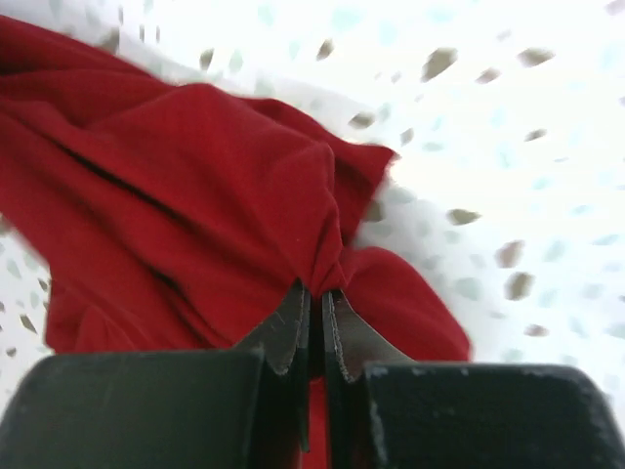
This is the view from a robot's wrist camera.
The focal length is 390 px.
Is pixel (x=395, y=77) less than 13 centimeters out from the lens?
No
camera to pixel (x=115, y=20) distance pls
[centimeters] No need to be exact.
About 27 centimeters
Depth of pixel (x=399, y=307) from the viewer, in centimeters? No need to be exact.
About 19 centimeters
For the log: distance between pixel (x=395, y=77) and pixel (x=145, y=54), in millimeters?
About 174 millimeters
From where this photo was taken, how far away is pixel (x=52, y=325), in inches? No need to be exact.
About 12 inches
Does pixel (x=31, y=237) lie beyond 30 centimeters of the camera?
No
